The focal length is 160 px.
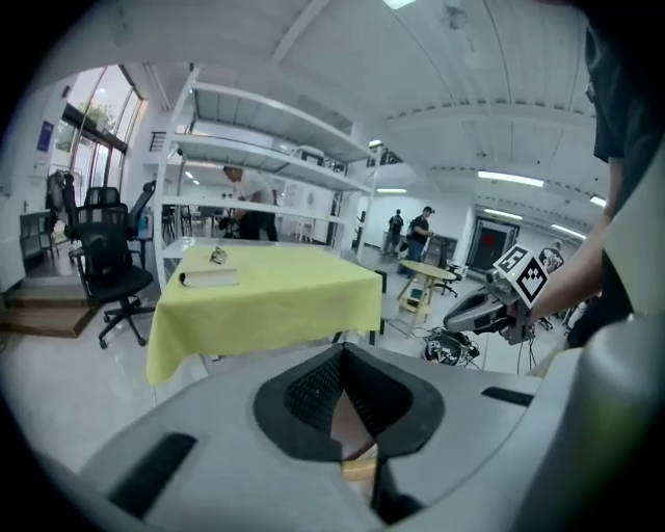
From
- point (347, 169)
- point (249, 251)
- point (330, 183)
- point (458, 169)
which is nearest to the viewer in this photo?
point (249, 251)

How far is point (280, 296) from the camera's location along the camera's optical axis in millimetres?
429

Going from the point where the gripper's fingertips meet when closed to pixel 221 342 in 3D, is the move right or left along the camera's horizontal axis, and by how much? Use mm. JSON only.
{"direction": "left", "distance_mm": 320}

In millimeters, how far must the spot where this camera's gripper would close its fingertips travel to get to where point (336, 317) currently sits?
526

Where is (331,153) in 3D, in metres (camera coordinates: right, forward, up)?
(-0.070, 1.708, 1.410)

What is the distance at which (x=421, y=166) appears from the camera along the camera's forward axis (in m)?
2.991

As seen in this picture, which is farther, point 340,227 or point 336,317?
point 340,227

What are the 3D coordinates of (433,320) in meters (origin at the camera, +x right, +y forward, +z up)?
(1.281, 1.850, -0.721)

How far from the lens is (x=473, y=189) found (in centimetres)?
334.4

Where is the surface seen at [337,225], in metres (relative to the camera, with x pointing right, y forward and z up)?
(-0.006, 2.261, 0.596)

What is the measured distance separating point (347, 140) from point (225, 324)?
5.782 ft

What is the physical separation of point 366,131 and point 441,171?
233.0 centimetres

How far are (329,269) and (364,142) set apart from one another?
225.7 centimetres

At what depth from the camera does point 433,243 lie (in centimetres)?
432.2

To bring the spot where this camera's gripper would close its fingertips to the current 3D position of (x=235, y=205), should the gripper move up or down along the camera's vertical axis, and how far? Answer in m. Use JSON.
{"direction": "up", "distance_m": 0.488}

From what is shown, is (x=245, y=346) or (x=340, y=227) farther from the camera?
(x=340, y=227)

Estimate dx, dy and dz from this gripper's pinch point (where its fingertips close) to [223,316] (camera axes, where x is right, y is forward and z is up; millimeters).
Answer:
(-293, 225, -72)

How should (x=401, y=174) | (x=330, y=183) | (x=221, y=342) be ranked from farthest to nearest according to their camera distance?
(x=401, y=174) > (x=330, y=183) > (x=221, y=342)

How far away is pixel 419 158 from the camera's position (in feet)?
9.315

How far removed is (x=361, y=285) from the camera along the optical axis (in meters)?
0.666

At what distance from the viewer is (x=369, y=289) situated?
711 millimetres

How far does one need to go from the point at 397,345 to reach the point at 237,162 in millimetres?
2361

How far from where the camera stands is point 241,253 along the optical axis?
0.695m

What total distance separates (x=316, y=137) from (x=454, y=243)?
4492 millimetres

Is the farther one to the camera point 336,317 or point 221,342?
point 336,317

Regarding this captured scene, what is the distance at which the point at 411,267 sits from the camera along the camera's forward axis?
4.769 ft

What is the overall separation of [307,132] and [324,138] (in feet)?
0.632
